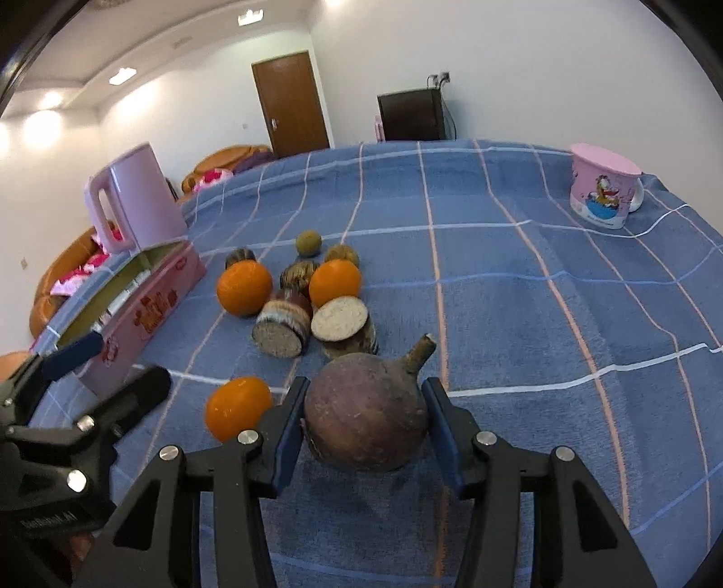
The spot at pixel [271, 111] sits 317.0 cm from the camera.
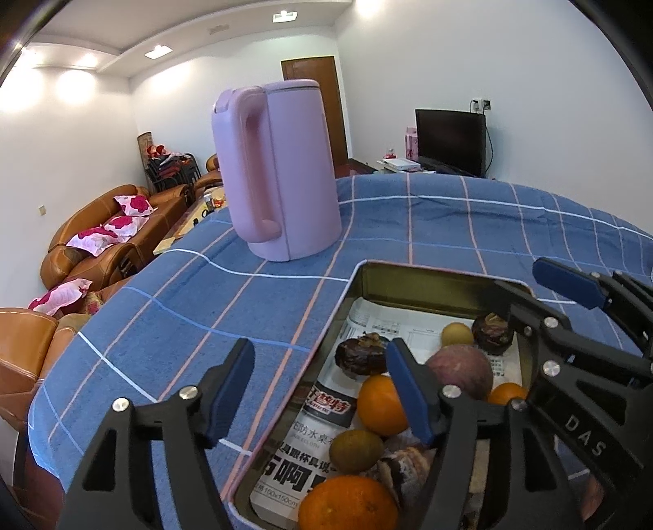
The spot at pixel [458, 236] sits 29.4 cm from the camera.
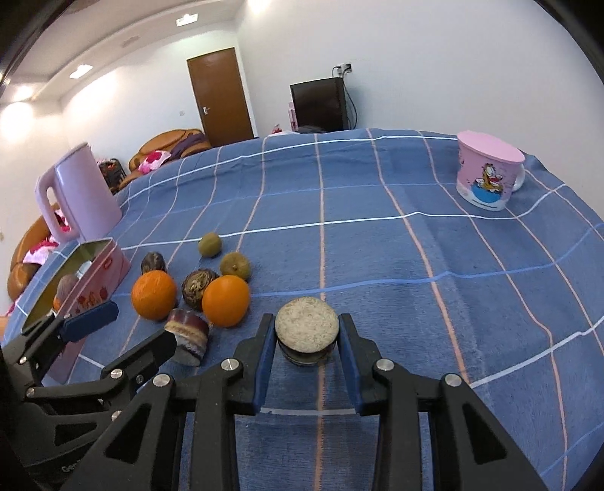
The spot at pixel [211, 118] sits 333.7 cm from the camera.
